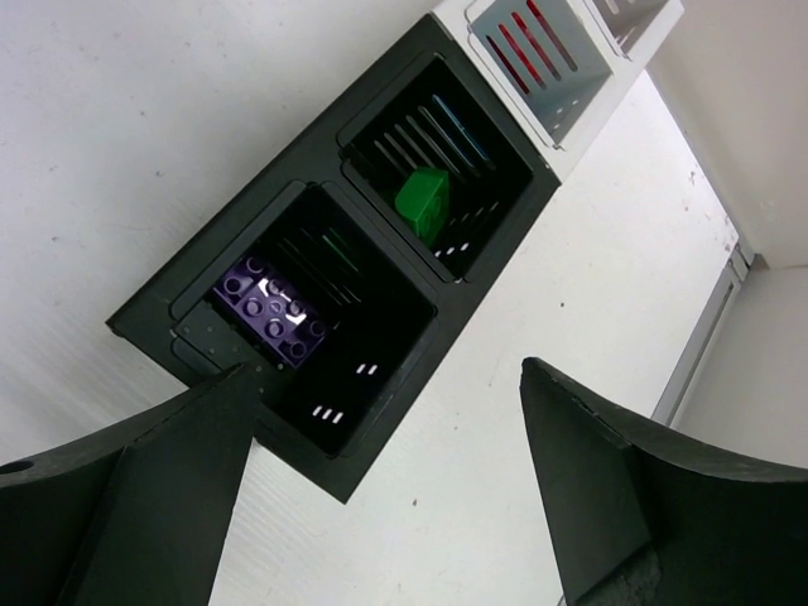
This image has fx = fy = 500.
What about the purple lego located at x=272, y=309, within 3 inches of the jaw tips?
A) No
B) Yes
A
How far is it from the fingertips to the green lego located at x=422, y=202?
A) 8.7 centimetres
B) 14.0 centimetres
B
